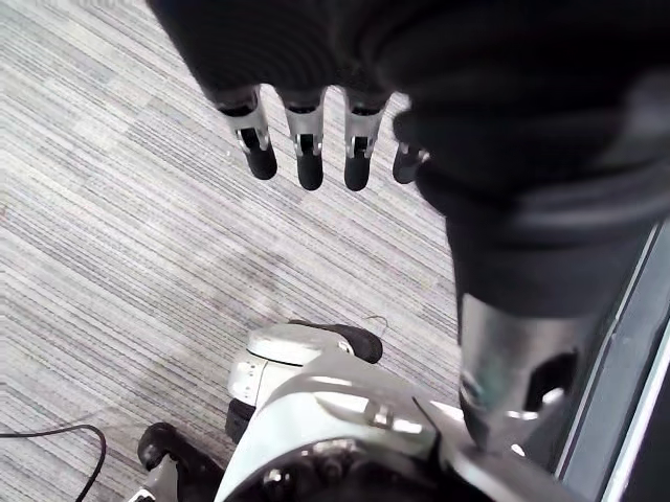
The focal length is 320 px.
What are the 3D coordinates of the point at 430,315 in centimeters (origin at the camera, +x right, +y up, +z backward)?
(15.9, -10.3, -58.8)

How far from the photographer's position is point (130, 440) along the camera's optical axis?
1.616 feet

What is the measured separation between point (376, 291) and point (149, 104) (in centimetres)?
52.8

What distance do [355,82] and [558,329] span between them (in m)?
0.075

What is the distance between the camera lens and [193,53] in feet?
0.263

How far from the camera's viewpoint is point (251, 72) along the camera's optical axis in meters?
0.083

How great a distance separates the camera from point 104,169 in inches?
21.49

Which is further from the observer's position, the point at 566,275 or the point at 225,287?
the point at 225,287

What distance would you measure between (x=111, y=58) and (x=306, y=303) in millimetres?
562

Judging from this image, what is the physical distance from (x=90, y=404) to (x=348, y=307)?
1.409 ft

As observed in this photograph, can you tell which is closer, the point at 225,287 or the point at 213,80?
the point at 213,80

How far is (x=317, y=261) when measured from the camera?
0.573 meters

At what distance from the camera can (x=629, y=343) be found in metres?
0.493

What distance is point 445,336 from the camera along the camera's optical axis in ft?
1.919

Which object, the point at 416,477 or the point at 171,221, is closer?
the point at 416,477

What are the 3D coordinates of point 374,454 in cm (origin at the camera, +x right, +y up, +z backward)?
(1.0, -6.7, -10.9)

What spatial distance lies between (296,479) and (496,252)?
0.101m

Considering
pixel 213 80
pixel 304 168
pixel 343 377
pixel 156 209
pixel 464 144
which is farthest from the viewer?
pixel 156 209

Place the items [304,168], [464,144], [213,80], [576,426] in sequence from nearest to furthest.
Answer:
[464,144]
[213,80]
[304,168]
[576,426]

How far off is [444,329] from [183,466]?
18.29 inches

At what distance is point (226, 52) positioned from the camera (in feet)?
0.256

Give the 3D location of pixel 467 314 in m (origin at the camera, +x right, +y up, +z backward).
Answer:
(0.030, -0.013, -0.077)

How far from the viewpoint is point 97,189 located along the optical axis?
54.0 centimetres
